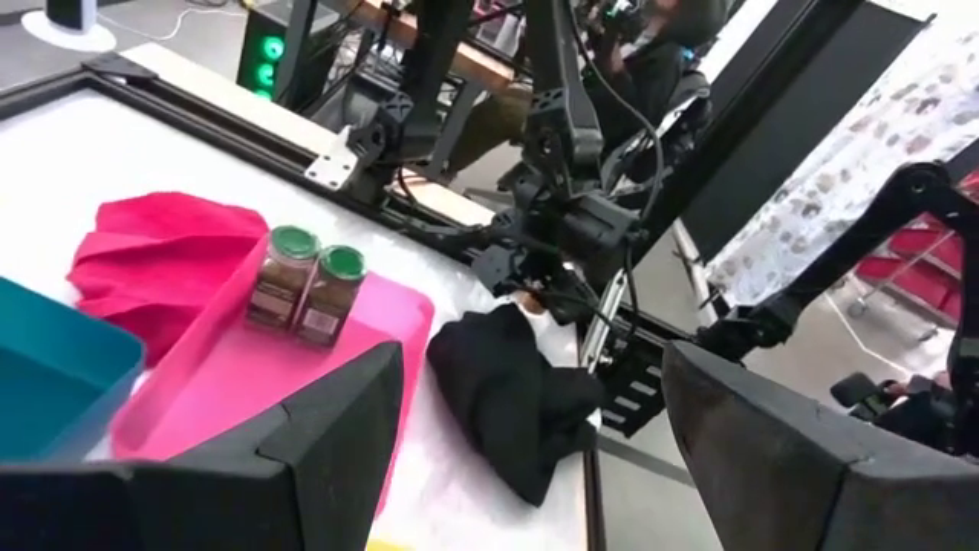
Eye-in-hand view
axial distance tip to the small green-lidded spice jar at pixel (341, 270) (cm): 32
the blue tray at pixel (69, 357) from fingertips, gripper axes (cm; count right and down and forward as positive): [-33, 13, 23]
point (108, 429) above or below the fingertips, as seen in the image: below
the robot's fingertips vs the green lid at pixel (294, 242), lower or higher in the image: lower
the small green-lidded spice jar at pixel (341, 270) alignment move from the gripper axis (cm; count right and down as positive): [-15, 9]
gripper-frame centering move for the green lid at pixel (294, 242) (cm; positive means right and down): [-19, 6]
